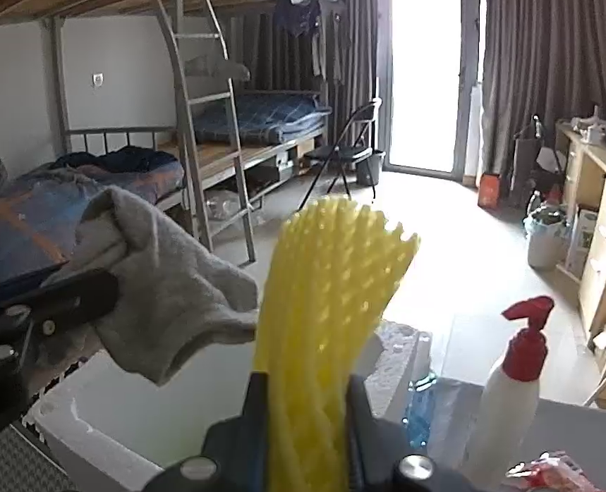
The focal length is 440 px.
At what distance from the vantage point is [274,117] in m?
3.22

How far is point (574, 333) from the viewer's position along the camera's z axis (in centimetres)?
171.0

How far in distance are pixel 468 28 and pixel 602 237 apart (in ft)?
7.88

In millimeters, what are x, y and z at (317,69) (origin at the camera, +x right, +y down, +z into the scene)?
(116, -1411, 3251)

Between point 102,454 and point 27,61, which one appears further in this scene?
point 27,61

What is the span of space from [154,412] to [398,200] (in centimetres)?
310.6

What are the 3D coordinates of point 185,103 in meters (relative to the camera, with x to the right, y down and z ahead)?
(-0.485, -0.599, 1.690)

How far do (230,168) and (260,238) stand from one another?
500 mm

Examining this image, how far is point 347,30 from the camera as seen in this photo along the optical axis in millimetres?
3360

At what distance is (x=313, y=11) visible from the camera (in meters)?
2.65

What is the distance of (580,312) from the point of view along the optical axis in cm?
182.6

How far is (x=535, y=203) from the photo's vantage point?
99.64 inches

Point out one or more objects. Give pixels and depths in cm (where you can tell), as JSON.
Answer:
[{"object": "sleeve", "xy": [324, 316], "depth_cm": 11.4}, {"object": "red wrapped packet", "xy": [561, 483]}, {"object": "sock", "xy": [170, 288], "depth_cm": 16.6}]

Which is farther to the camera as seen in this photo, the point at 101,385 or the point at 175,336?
the point at 101,385

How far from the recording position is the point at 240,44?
3801 mm

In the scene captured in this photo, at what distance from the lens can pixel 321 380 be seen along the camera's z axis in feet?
0.33

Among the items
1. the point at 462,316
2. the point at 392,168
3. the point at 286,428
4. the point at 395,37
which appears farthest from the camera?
the point at 392,168
